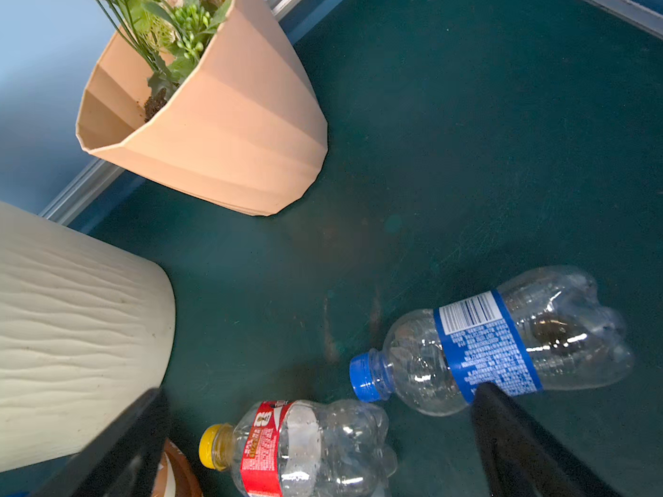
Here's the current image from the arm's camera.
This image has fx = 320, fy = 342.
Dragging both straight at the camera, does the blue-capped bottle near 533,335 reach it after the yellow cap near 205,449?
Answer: no
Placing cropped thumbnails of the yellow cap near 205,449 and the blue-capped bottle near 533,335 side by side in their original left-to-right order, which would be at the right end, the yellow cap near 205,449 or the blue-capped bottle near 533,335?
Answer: the blue-capped bottle
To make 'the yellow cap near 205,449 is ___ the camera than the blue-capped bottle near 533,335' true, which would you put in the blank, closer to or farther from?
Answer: farther from
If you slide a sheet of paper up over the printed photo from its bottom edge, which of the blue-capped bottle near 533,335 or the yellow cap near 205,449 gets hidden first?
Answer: the yellow cap
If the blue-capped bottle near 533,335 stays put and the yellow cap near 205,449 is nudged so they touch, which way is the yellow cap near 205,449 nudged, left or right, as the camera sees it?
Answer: right
